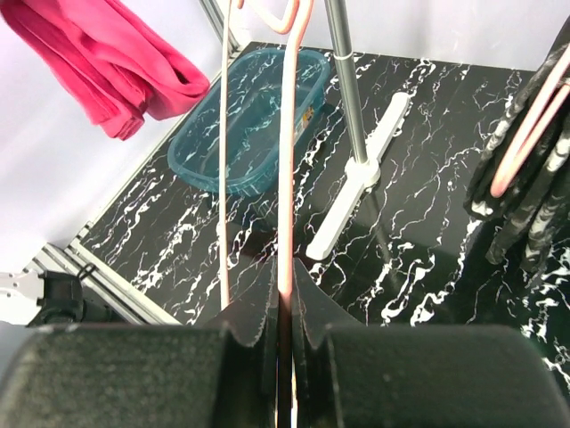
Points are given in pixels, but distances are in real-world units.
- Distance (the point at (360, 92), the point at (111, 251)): 24.8 inches
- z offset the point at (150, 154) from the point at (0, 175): 6.5 inches
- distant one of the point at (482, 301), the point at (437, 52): The point at (437, 52)
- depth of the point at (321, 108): 29.8 inches
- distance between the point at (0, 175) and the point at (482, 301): 35.6 inches
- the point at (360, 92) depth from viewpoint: 29.3 inches
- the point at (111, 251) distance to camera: 29.1 inches
